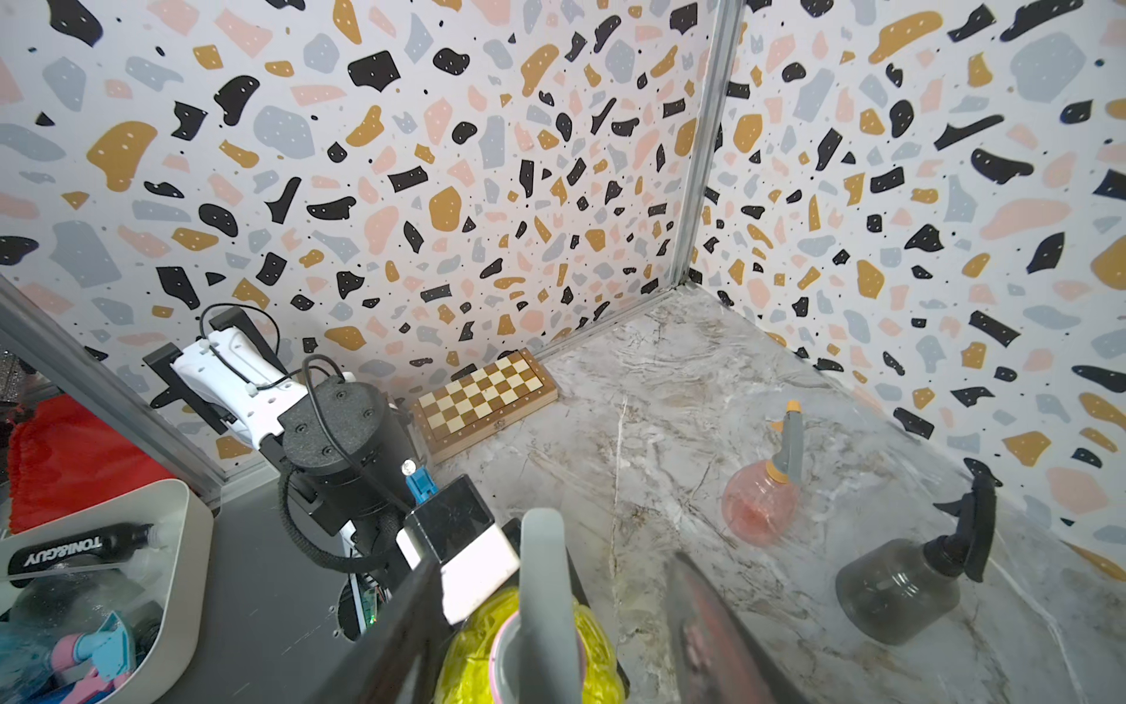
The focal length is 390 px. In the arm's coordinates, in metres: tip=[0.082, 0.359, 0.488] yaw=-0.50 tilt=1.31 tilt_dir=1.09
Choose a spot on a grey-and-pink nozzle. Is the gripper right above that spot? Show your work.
Grey-and-pink nozzle: pixel (543, 585)
Going straight down, the gripper lands at: (560, 595)
Offset right in the image ≈ -0.005 m
Offset up in the image ≈ 0.002 m
Image right, in the arm's axes = (cos(yaw), sin(yaw)) = (cos(-0.50), sin(-0.50)) = (0.878, -0.479)
Image up, in the arm's axes = (-sin(yaw), cos(yaw)) = (0.479, 0.878)
Move = offset right · image right + offset up · image up = -0.005 · (0.878, -0.479) + 0.002 · (0.479, 0.878) = (-0.003, 0.004) m
Target = tip + move = (0.082, 0.359) + (-0.003, 0.004) = (0.079, 0.363) m
Length of the move = √((-0.003)² + 0.004²) = 0.005 m
Lined up (within 0.02 m)? 0.005 < 0.02, so yes
